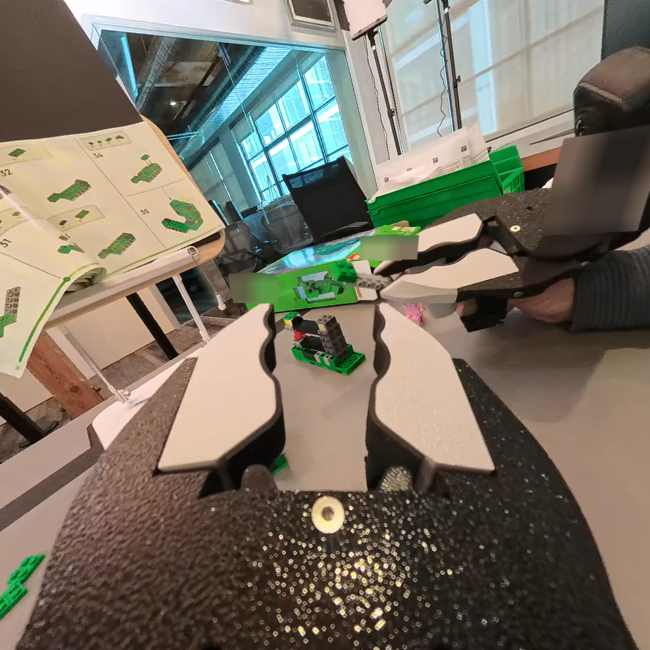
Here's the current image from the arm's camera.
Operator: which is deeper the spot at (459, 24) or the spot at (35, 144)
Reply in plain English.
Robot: The spot at (459, 24) lies farther out.
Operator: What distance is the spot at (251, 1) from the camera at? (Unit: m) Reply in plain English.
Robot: I'd say 2.61 m.
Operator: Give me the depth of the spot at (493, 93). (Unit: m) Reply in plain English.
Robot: The depth is 3.15 m.
